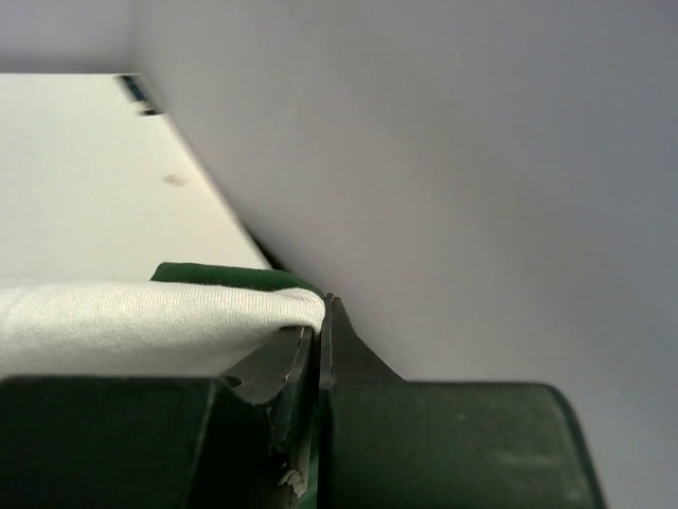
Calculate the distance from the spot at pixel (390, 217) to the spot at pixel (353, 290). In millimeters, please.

Straight line: 130 millimeters.

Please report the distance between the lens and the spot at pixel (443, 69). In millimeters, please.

Roughly 386 millimeters from the viewpoint.

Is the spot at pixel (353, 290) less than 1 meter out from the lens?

yes

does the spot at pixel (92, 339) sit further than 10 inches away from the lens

no

